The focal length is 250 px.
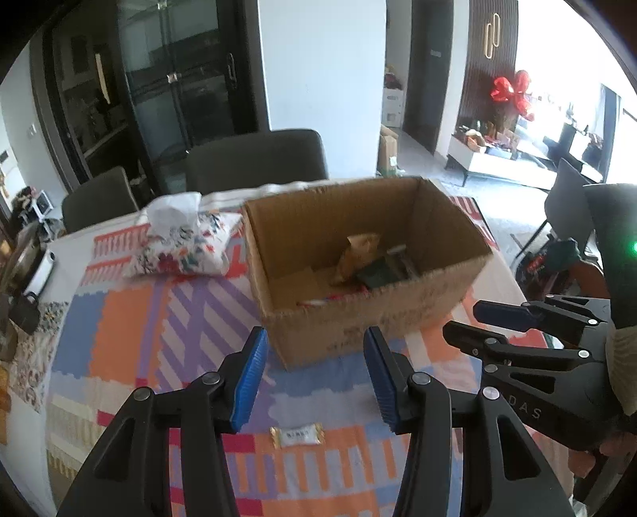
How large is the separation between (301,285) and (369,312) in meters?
0.16

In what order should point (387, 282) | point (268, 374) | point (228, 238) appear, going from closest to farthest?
point (268, 374) → point (387, 282) → point (228, 238)

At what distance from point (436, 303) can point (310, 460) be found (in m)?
0.22

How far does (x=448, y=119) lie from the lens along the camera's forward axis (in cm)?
186.1

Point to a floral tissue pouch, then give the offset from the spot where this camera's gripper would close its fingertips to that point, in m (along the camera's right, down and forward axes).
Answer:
[183,242], offset (-0.214, -0.081, 0.225)

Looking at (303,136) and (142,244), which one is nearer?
(142,244)

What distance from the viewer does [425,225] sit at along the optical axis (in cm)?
31.0

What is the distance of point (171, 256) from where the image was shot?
0.35 metres

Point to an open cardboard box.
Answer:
(374,318)

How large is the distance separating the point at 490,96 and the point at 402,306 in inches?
105.11

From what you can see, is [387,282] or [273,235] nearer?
[273,235]

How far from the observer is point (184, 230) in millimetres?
368

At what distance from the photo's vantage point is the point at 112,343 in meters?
0.30

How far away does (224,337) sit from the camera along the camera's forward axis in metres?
0.31

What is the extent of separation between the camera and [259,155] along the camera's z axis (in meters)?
0.55

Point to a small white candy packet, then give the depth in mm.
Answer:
[297,436], 225 mm

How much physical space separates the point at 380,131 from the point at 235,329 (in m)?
1.31

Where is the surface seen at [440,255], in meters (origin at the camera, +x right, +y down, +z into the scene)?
(0.166, -0.020, 0.294)

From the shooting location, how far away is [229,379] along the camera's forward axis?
7.9cm

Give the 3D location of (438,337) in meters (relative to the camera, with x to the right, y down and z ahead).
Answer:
(0.170, 0.093, 0.301)
